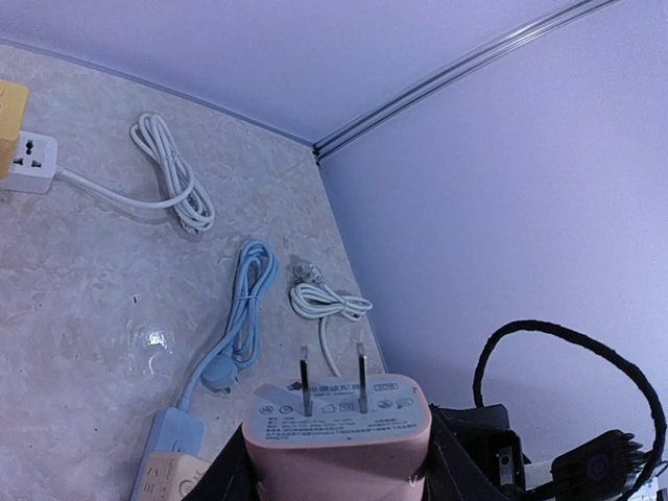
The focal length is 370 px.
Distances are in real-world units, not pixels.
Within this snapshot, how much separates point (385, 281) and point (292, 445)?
0.71 m

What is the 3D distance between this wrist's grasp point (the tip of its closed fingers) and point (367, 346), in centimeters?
58.2

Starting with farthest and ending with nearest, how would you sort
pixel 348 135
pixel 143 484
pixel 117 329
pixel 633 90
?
pixel 348 135
pixel 633 90
pixel 117 329
pixel 143 484

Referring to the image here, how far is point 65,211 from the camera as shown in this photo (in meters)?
0.30

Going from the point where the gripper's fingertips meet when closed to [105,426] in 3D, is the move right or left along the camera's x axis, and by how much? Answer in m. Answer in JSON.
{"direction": "left", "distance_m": 0.203}

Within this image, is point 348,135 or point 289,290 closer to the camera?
point 289,290

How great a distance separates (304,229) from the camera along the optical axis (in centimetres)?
64.1

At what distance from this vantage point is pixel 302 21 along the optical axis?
473mm

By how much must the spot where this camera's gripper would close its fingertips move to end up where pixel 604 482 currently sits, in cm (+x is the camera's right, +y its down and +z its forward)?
(13.5, 6.7, 3.1)

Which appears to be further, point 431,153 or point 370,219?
point 370,219

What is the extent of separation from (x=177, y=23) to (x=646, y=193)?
796 mm

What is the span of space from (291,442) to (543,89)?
759mm

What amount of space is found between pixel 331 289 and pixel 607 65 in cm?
69.9

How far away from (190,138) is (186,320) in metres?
0.27

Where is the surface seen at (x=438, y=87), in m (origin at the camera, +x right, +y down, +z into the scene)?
(0.219, -0.346, 0.709)

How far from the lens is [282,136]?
2.306ft

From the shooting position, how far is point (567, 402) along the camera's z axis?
0.55 meters

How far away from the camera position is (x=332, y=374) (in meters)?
0.54

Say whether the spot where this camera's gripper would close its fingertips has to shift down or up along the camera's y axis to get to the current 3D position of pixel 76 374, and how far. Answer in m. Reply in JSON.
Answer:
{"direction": "down", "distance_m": 0.057}

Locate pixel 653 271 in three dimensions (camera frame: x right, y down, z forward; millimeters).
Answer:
(558, 37, 476)

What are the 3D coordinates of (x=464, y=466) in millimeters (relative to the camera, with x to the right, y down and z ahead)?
(28, 46, 66)

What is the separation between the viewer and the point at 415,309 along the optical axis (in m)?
0.73

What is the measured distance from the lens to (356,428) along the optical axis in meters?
0.07

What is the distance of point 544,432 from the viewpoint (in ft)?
1.85

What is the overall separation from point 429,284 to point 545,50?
54.6 centimetres

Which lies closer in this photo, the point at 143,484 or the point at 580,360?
the point at 143,484

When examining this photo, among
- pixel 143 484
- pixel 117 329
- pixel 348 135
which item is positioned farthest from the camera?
pixel 348 135
